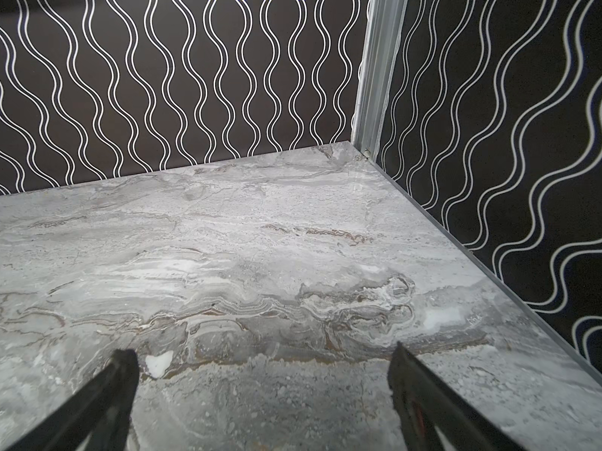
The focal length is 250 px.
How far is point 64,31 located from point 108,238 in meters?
0.28

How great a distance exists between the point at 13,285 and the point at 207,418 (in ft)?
0.84

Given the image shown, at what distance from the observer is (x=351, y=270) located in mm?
258

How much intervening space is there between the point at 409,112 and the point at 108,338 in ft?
1.50

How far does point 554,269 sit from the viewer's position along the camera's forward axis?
258mm

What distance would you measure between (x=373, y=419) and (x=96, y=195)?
0.43m

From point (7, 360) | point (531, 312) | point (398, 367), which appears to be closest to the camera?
point (398, 367)

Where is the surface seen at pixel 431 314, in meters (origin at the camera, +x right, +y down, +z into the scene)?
(0.106, 0.069, 0.226)

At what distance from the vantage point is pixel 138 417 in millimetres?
159

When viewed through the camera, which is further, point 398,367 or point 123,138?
point 123,138

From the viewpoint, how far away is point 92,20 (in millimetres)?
301

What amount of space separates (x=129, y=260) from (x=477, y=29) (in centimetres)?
43.4

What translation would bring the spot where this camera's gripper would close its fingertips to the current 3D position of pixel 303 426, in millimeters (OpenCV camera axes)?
(14, 71, 70)

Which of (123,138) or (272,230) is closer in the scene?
(272,230)

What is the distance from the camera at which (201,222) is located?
1.007ft

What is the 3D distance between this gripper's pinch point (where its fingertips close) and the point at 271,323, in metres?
0.12

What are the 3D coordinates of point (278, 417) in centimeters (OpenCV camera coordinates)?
(-1.5, 11.7, 16.6)

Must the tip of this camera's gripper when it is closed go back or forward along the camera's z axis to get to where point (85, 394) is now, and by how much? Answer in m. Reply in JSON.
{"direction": "back", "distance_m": 0.030}

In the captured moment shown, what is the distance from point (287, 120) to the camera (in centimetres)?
44.9

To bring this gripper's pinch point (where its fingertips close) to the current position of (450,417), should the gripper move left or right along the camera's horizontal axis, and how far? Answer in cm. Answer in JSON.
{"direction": "right", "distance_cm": 5.1}

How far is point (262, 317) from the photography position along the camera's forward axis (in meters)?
0.22

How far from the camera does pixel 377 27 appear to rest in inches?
15.69

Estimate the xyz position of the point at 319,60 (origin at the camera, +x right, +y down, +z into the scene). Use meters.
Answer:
(0.027, -0.250, 0.411)

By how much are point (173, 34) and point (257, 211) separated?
27.1cm

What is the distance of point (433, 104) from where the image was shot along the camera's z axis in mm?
356

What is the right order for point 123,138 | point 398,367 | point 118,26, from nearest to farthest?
point 398,367 → point 118,26 → point 123,138

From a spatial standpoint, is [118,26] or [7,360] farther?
[118,26]
